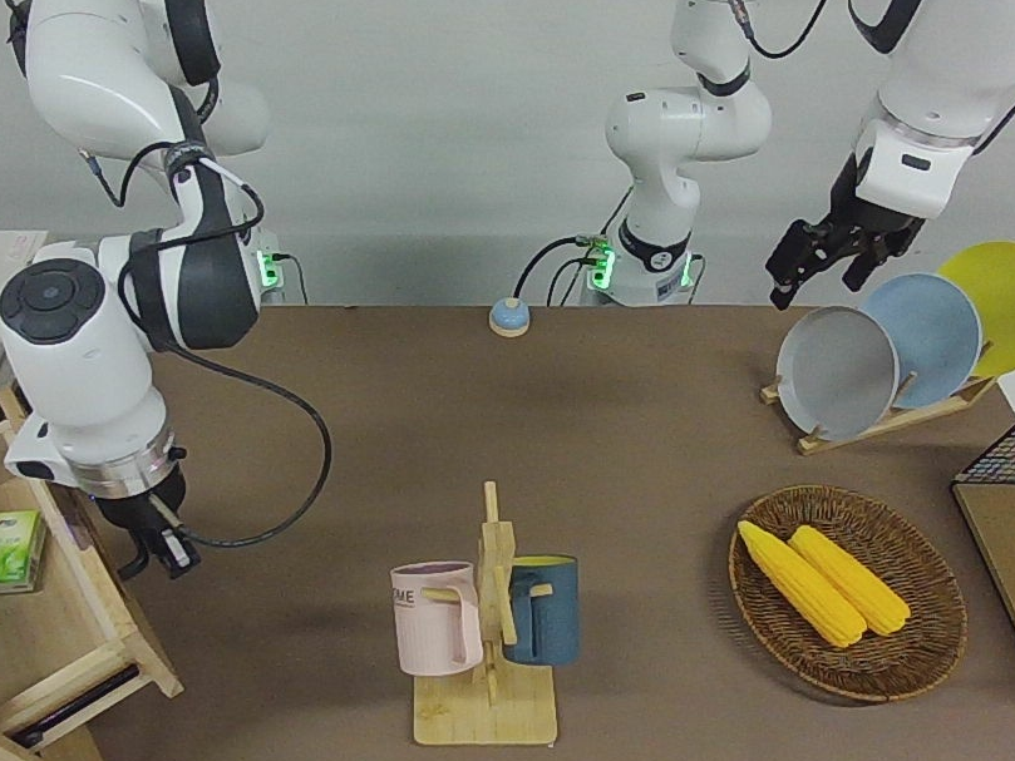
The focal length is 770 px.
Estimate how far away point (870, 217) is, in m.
0.676
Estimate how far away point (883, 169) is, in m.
0.605
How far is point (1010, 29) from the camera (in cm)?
52.9
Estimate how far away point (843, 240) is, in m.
0.716
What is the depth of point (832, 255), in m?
0.724
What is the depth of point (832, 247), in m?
0.720
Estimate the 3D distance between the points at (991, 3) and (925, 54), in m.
0.051
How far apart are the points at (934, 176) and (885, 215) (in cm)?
7.0
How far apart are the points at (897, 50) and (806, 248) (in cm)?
16.6
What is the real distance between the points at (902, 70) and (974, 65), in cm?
5.6
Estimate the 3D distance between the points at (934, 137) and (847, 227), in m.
0.111
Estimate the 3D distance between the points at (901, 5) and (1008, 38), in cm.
8.6
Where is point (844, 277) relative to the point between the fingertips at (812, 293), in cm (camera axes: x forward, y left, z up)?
1.0, -3.9, 1.9
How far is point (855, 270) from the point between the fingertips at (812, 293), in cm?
4.9
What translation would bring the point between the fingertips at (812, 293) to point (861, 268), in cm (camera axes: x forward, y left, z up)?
-1.4, -4.3, 2.3
